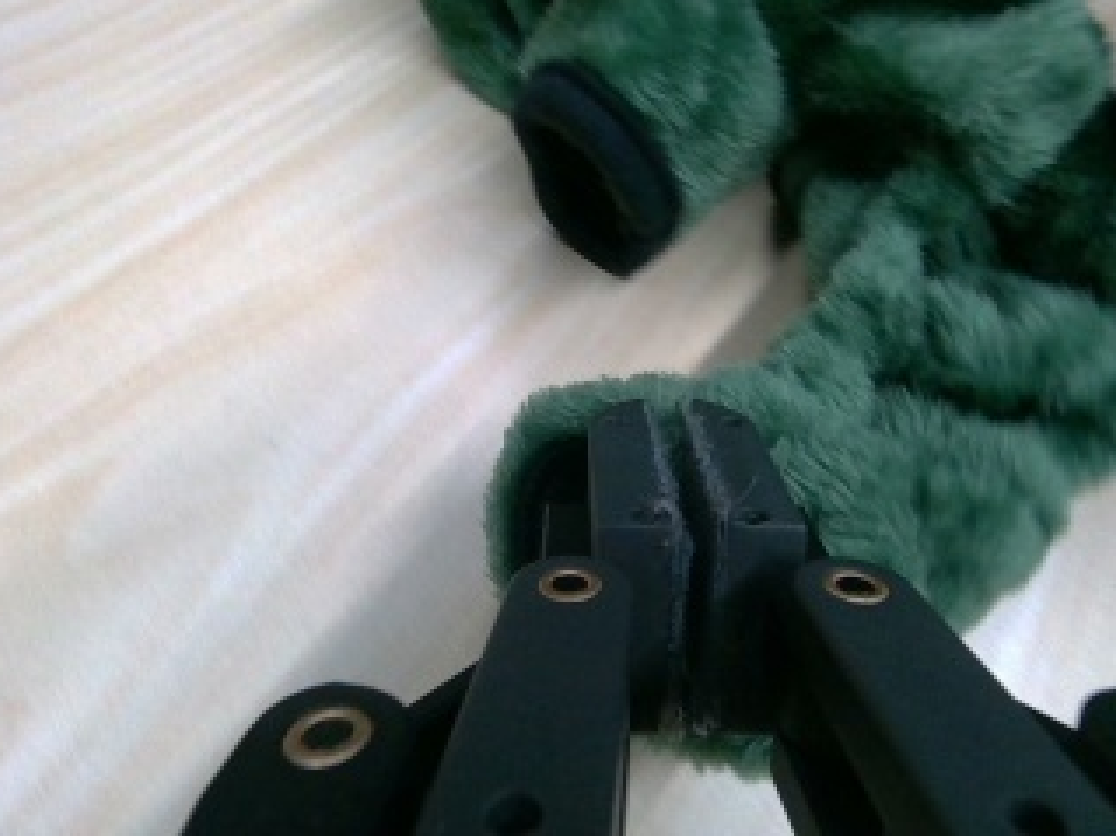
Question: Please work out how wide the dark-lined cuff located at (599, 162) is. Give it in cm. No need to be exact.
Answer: Roughly 4 centimetres.

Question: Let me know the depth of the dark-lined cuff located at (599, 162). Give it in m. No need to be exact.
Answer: Looks like 0.14 metres.

